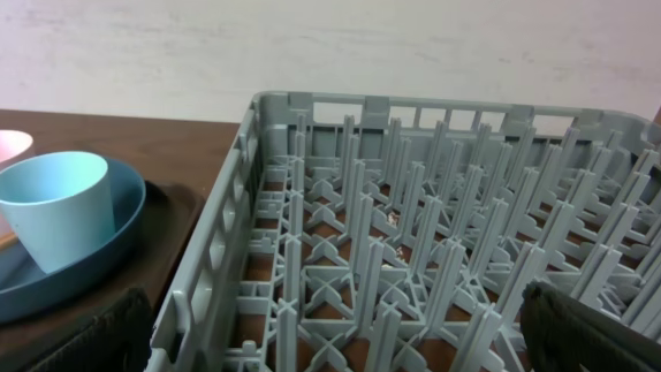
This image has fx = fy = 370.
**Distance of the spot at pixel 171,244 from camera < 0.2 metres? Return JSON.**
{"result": false}

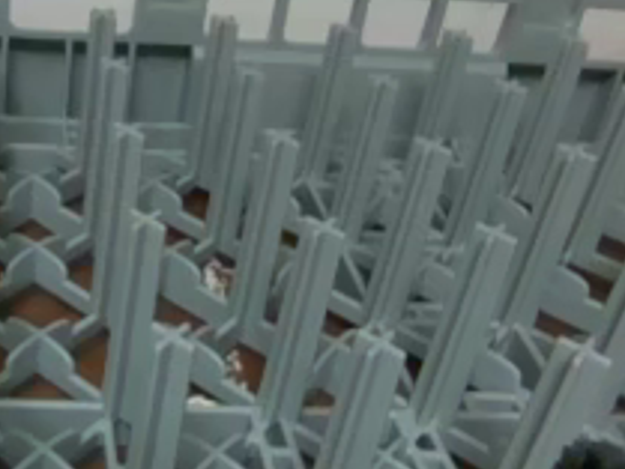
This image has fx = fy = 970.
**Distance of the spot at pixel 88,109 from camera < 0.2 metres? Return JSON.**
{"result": false}

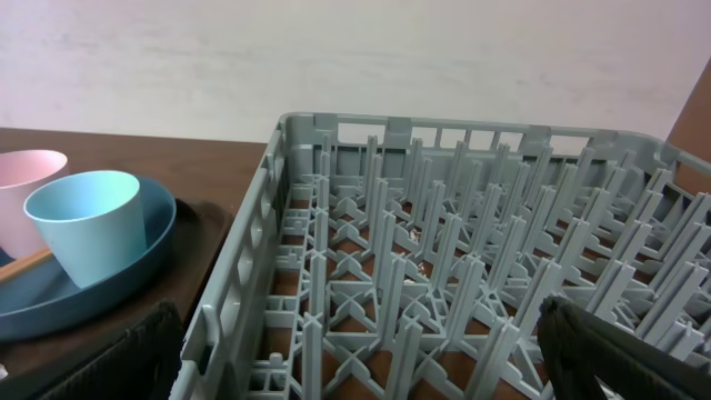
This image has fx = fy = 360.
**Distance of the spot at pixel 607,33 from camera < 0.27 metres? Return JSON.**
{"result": false}

